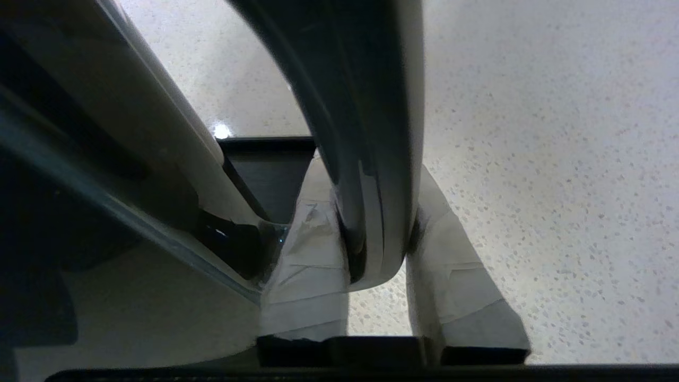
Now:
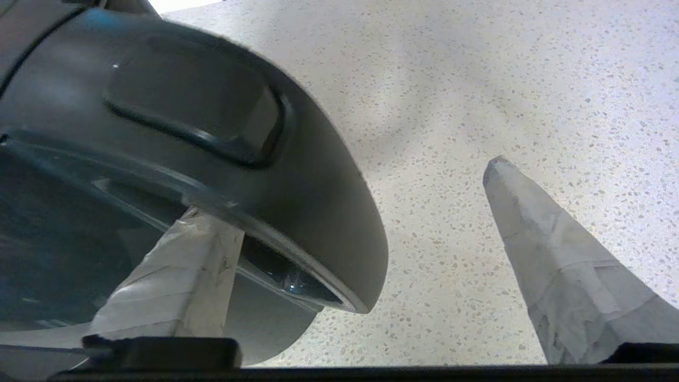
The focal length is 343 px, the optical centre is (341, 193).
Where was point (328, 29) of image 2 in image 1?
[501, 33]
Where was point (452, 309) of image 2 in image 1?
out of view
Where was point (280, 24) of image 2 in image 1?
[436, 16]
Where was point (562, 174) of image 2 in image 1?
out of view
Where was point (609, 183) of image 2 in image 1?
out of view
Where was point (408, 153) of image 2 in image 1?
[636, 211]
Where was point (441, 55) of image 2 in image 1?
[660, 91]
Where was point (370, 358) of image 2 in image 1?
out of view
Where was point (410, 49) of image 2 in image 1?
[615, 76]
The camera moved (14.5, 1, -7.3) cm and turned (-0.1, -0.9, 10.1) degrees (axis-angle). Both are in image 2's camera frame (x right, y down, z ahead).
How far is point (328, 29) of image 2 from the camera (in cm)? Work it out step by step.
Match in image 1: (501, 33)
Lens distortion: small
Corrected for the turn = (501, 33) rotated by (0.1, 0.9, -10.1) degrees = (477, 5)
Disparity in x = 477 - 328 = 149 px
Pixels from centre = 477 - 341 = 136 px
Depth = (focal length * move right - pixels from centre * move ahead) / disparity = (343 * 14.5 - 136 * (-7.3)) / 149 = (4973.5 - (-992.8)) / 149 = 5966.3 / 149 = 40.0 cm
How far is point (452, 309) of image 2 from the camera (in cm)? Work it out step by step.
Match in image 1: out of view, so can't triangulate
Estimated depth ~ 23.2 cm
